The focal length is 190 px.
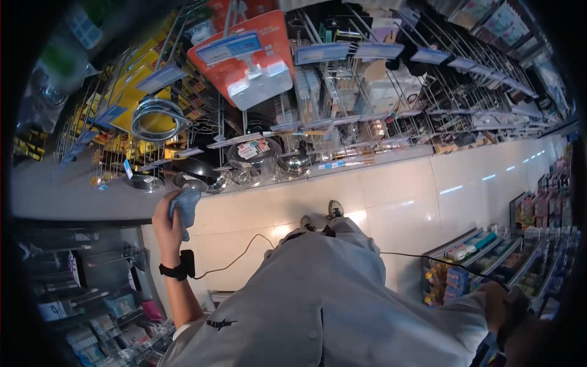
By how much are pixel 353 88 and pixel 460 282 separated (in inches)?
59.32

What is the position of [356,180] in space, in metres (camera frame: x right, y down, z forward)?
(0.509, -0.021, 1.604)

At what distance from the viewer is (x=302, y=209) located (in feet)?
5.405

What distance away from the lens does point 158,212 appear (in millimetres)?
309

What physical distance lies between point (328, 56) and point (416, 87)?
63.6cm

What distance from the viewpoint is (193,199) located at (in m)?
0.401

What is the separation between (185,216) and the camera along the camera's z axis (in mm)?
391

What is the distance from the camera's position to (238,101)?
351 mm

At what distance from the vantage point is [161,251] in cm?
30.9

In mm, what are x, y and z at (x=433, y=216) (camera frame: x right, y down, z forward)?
(1487, 368, 1657)

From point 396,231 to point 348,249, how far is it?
153.0cm

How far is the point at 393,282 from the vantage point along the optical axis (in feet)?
5.215

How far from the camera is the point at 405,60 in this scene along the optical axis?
0.500 meters

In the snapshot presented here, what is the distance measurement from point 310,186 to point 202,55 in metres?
1.477

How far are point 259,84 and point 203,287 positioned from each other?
2.292 metres

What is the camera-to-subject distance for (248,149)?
0.948m

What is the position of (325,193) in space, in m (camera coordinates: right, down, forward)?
(0.235, 0.092, 1.608)
